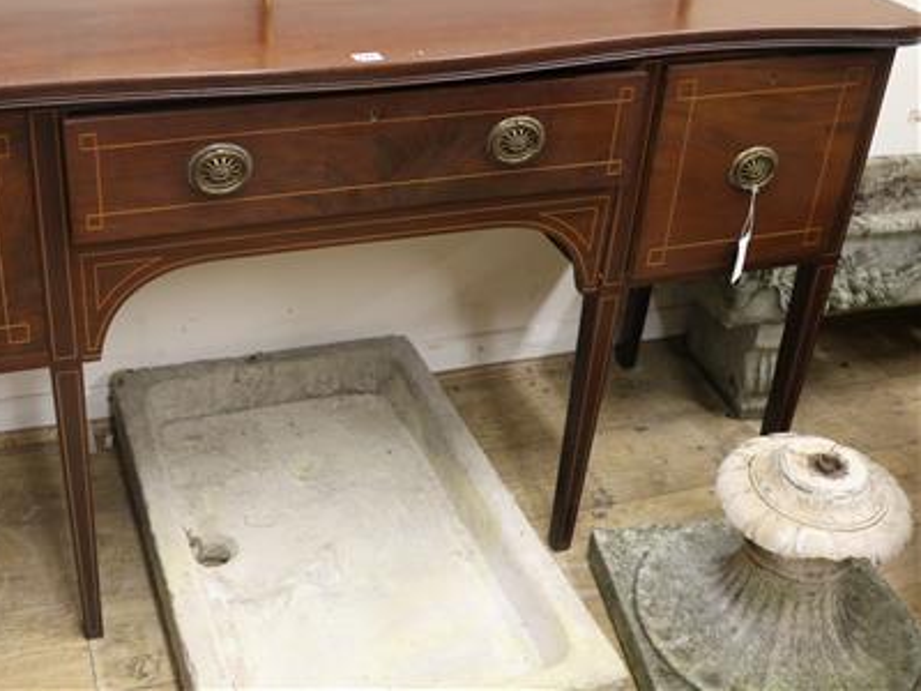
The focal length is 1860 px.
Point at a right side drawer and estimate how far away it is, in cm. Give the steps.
Location: (747, 141)
Edge pixels: (632, 270), (873, 54)
Span in the image = √((873 − 632)² + (270 − 54)²) = 324 px
Actual span ≈ 43.0 cm
Distance = focal length × actual span / span in the image = 1860 × 43.0 / 324 = 246.9 cm
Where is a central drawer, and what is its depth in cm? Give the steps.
Location: (346, 155)
Edge pixels: (70, 183), (641, 118)
Span in the image = √((641 − 70)² + (183 − 118)²) = 575 px
Actual span ≈ 70.6 cm
Distance = focal length × actual span / span in the image = 1860 × 70.6 / 575 = 228.4 cm
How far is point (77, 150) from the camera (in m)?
2.191
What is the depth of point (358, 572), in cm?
272.9
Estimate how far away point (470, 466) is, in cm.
279.4
